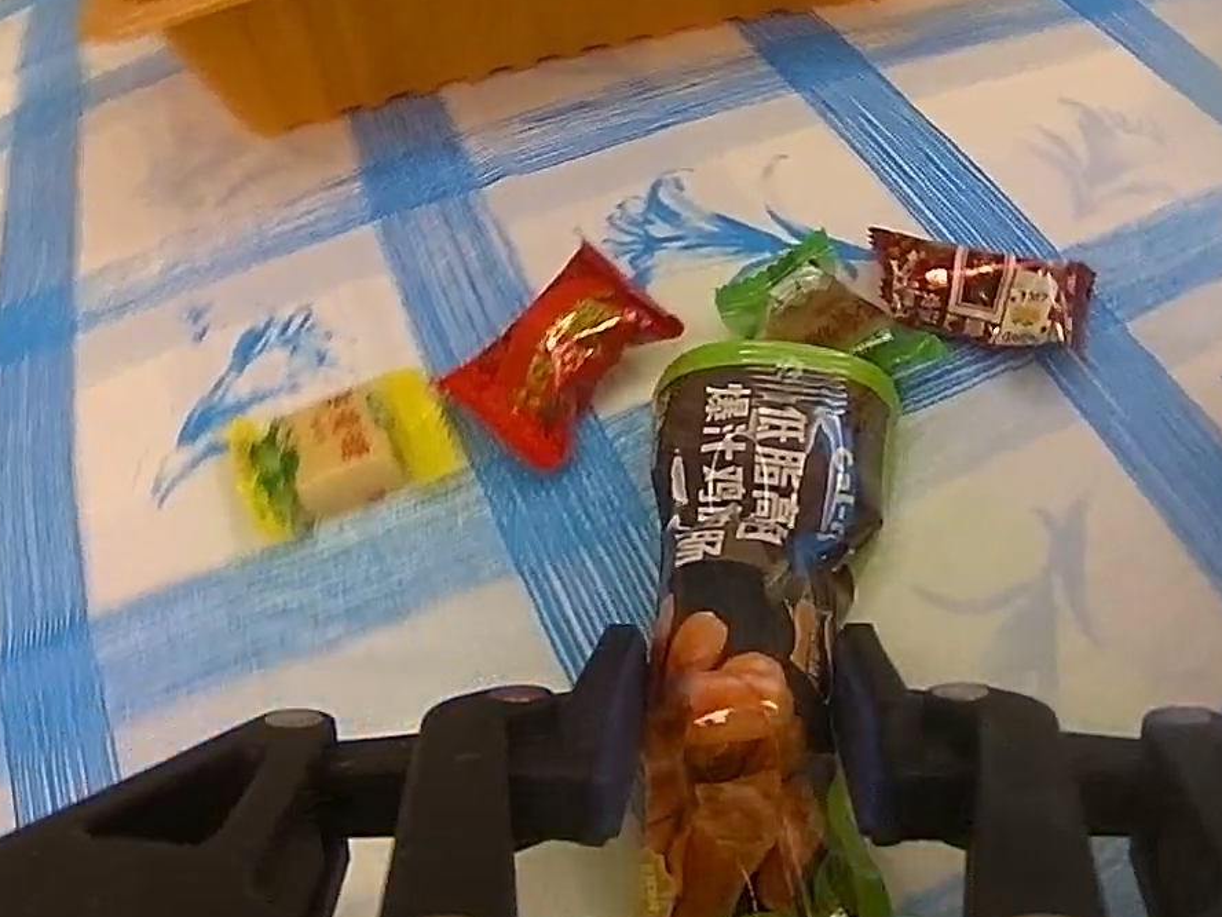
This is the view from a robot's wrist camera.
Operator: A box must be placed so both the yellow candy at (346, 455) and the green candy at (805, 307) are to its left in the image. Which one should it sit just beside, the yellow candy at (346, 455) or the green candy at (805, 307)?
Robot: the green candy
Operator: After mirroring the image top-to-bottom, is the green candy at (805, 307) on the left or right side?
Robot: right
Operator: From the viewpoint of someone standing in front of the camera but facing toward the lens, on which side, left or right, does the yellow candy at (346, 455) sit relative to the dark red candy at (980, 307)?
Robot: right
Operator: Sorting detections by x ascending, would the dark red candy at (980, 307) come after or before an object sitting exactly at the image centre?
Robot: after
